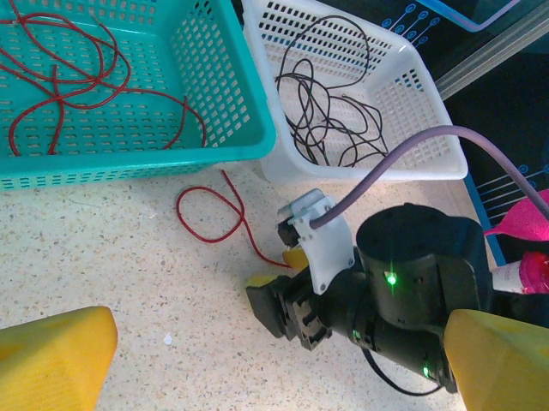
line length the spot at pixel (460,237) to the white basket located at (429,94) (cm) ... 43.8
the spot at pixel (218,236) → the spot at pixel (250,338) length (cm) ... 11.2
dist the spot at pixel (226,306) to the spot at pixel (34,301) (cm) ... 16.5
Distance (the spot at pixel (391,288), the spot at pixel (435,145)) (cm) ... 41.3
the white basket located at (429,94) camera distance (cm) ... 54.4
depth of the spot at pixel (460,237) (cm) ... 18.5
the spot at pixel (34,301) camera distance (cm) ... 26.2
